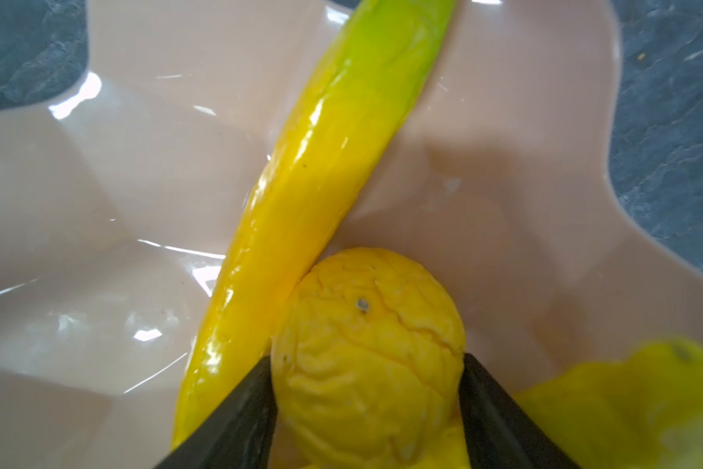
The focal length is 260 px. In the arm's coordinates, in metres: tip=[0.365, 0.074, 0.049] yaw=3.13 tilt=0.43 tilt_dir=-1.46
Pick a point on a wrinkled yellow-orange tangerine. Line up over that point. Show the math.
Wrinkled yellow-orange tangerine: pixel (364, 357)
Going straight down, the gripper lands at: (370, 377)
Gap right in the picture ≈ 0.000 m
Gap up in the picture ≈ 0.017 m
Picture right, in the arm's axes = (cos(yaw), sin(yaw)) = (cos(3.13), sin(3.13)) = (-1.000, 0.012)
Picture up, in the arm's axes = (-sin(yaw), cos(yaw)) = (-0.012, -1.000)
Move = gap right × picture right + gap up × picture up = 0.000 × (-1.000, 0.012) + 0.017 × (-0.012, -1.000) = (0.000, -0.017) m
Goal = tip + move = (0.365, 0.074) + (0.000, -0.017) = (0.365, 0.057) m
Distance to move = √(0.000² + (-0.017)²) = 0.017 m
Lined up before the move (within 0.02 m)? 0.017 < 0.02, so yes
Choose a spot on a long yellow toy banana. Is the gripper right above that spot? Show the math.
Long yellow toy banana: pixel (308, 194)
Going straight down, the gripper lands at: (370, 377)
Gap right in the picture ≈ -0.019 m
Gap up in the picture ≈ 0.061 m
Picture right, in the arm's axes = (cos(yaw), sin(yaw)) = (cos(3.13), sin(3.13)) = (-1.000, 0.012)
Picture up, in the arm's axes = (-sin(yaw), cos(yaw)) = (-0.012, -1.000)
Move = gap right × picture right + gap up × picture up = -0.019 × (-1.000, 0.012) + 0.061 × (-0.012, -1.000) = (0.018, -0.061) m
Goal = tip + move = (0.365, 0.074) + (0.018, -0.061) = (0.383, 0.013) m
Distance to move = √(0.018² + (-0.061)²) = 0.064 m
Lined up (within 0.02 m)? 0.064 ≥ 0.02, so no
